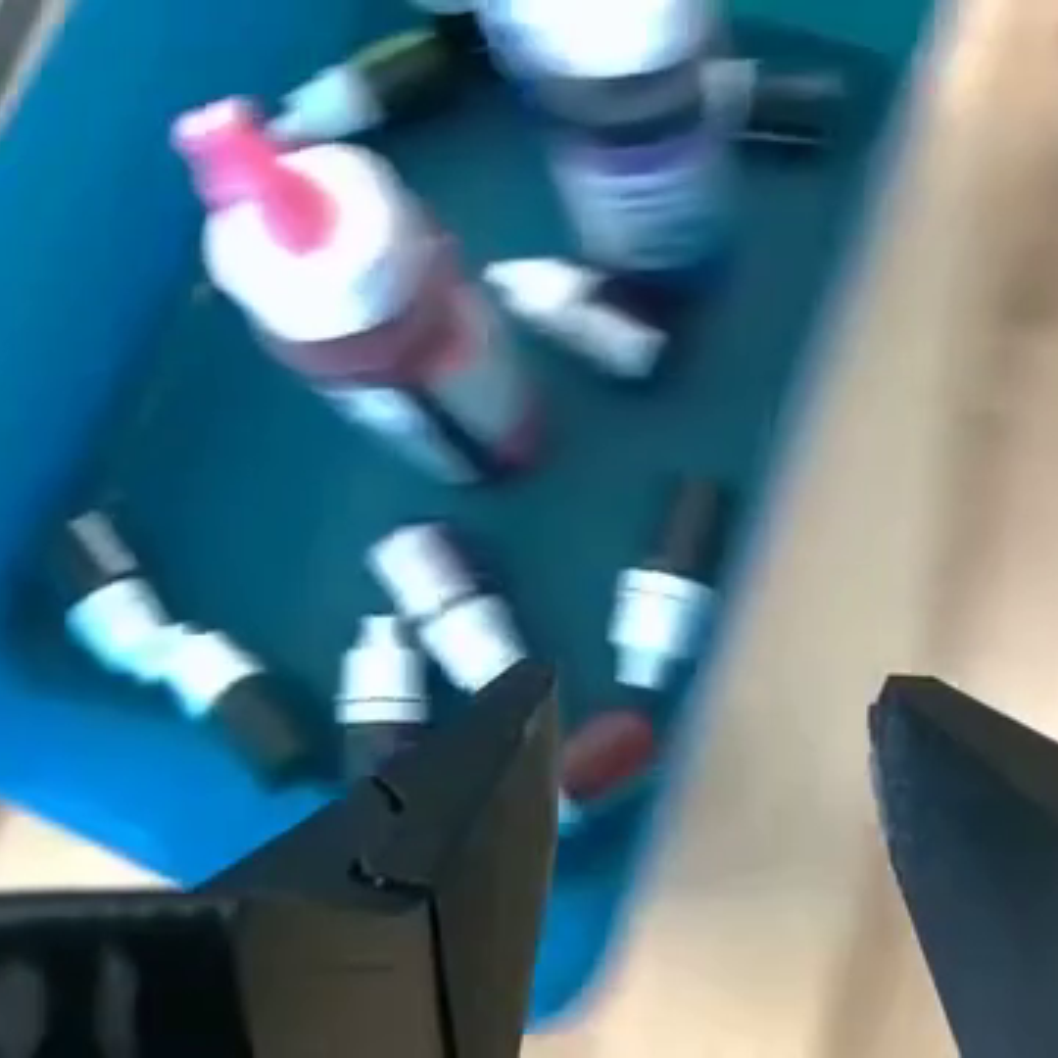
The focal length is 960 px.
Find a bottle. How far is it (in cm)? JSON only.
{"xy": [330, 260], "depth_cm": 14.7}
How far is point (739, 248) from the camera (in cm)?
24.3
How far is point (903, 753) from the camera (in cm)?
9.5
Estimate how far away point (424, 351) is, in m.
0.169
